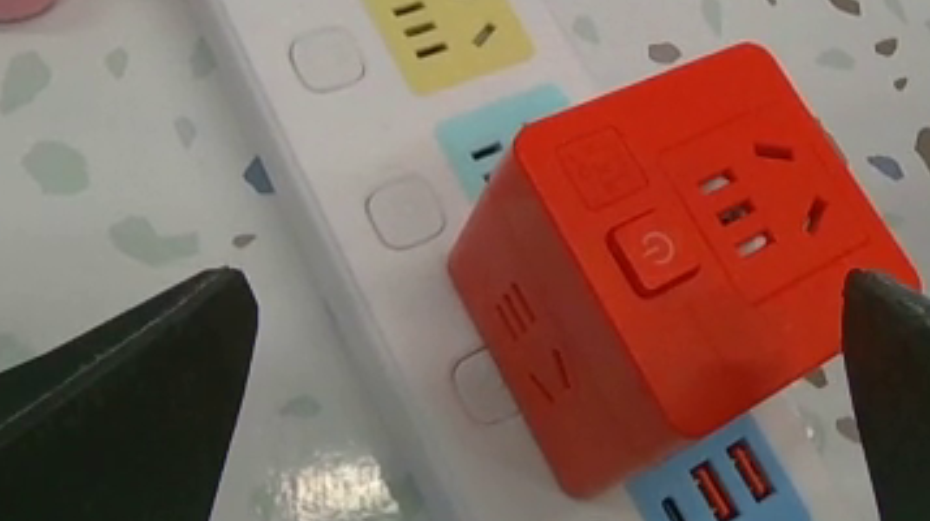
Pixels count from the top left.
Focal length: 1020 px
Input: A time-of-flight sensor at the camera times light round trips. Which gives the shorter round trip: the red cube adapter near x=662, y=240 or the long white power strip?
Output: the red cube adapter
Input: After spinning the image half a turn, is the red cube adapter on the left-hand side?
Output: yes
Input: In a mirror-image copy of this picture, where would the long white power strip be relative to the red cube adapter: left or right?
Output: right
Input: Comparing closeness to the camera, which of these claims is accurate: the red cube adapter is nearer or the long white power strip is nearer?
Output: the red cube adapter is nearer
